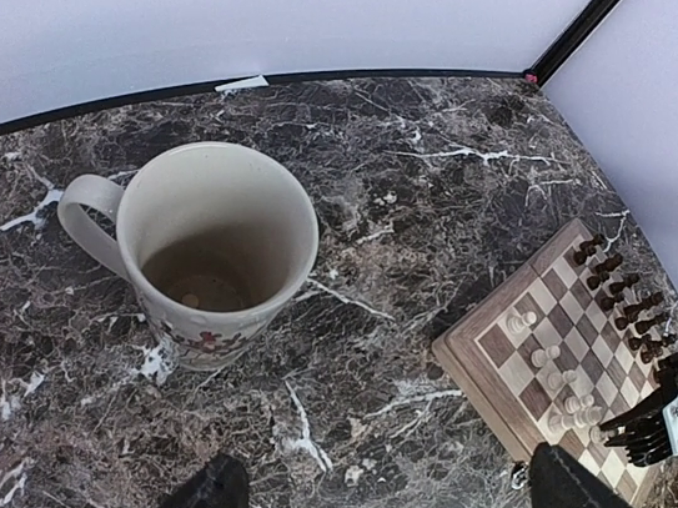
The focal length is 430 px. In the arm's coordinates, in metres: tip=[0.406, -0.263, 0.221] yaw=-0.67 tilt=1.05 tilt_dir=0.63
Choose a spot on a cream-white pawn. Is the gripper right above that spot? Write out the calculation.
Cream-white pawn: pixel (542, 356)
Going straight down, the gripper lands at: (258, 482)
Error right in the image ≈ 0.238 m
Error up in the image ≈ 0.109 m
Image right, in the arm's axes = (cos(yaw), sin(yaw)) = (cos(-0.67), sin(-0.67)) = (0.784, -0.621)
Image up, in the arm's axes = (-sin(yaw), cos(yaw)) = (0.621, 0.784)
Move = error right × image right + error up × image up = 0.238 × (0.784, -0.621) + 0.109 × (0.621, 0.784) = (0.254, -0.062) m
New position = tip + move = (0.406, -0.263) + (0.254, -0.062) = (0.660, -0.325) m
Length of the move = √(0.254² + (-0.062)²) = 0.261 m
Lined up (within 0.02 m)? 0.261 ≥ 0.02, so no
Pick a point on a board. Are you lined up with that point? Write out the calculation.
Board: pixel (483, 356)
Going straight down, the gripper lands at: (258, 482)
Error right in the image ≈ 0.172 m
Error up in the image ≈ 0.106 m
Image right, in the arm's axes = (cos(yaw), sin(yaw)) = (cos(-0.67), sin(-0.67)) = (0.784, -0.621)
Image up, in the arm's axes = (-sin(yaw), cos(yaw)) = (0.621, 0.784)
Move = error right × image right + error up × image up = 0.172 × (0.784, -0.621) + 0.106 × (0.621, 0.784) = (0.201, -0.024) m
New position = tip + move = (0.406, -0.263) + (0.201, -0.024) = (0.607, -0.287) m
Length of the move = √(0.201² + (-0.024)²) = 0.202 m
Lined up (within 0.02 m)? 0.202 ≥ 0.02, so no
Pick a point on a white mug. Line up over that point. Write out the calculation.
White mug: pixel (214, 247)
Going straight down, the gripper lands at: (258, 482)
Error right in the image ≈ -0.053 m
Error up in the image ≈ 0.138 m
Image right, in the arm's axes = (cos(yaw), sin(yaw)) = (cos(-0.67), sin(-0.67)) = (0.784, -0.621)
Image up, in the arm's axes = (-sin(yaw), cos(yaw)) = (0.621, 0.784)
Move = error right × image right + error up × image up = -0.053 × (0.784, -0.621) + 0.138 × (0.621, 0.784) = (0.044, 0.141) m
New position = tip + move = (0.406, -0.263) + (0.044, 0.141) = (0.450, -0.122) m
Length of the move = √(0.044² + 0.141²) = 0.148 m
Lined up already (within 0.02 m)? 0.148 ≥ 0.02, so no
